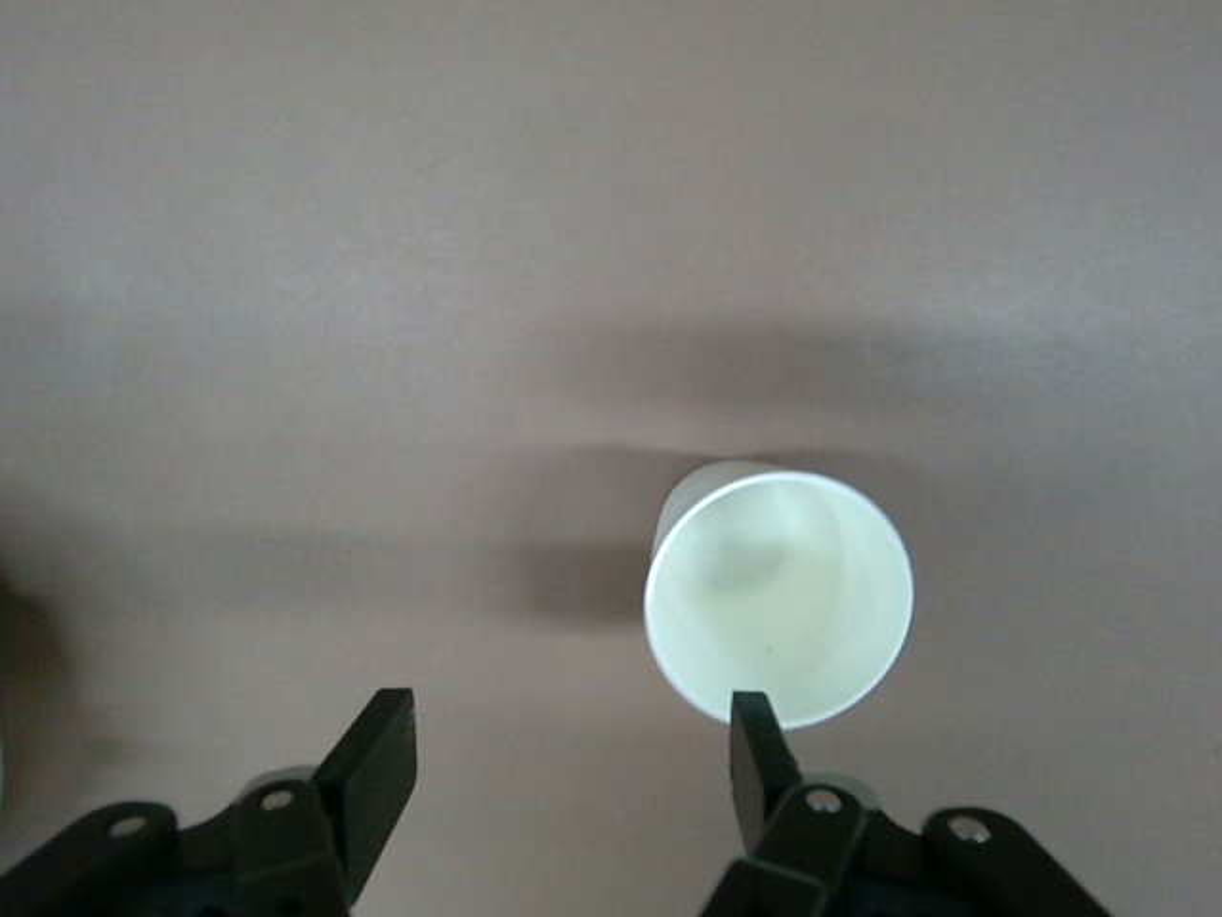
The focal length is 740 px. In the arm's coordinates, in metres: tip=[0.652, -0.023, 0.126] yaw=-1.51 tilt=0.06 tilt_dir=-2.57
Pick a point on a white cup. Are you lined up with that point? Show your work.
White cup: at (778, 587)
Spot straight below the gripper: (581, 577)
Error right in the picture ≈ 0.076 m
Error up in the picture ≈ -0.004 m
Picture right, in the arm's axes = (cos(yaw), sin(yaw)) = (cos(-1.51), sin(-1.51)) = (0.061, -0.998)
Picture up, in the arm's axes = (-sin(yaw), cos(yaw)) = (0.998, 0.061)
Move = error right × picture right + error up × picture up = 0.076 × (0.061, -0.998) + (-0.004) × (0.998, 0.061) = (0.001, -0.076) m
New position = tip + move = (0.652, -0.023) + (0.001, -0.076) = (0.653, -0.099) m
Distance to move = √(0.001² + (-0.076)²) = 0.076 m
Lined up (within 0.02 m)? 0.076 ≥ 0.02, so no
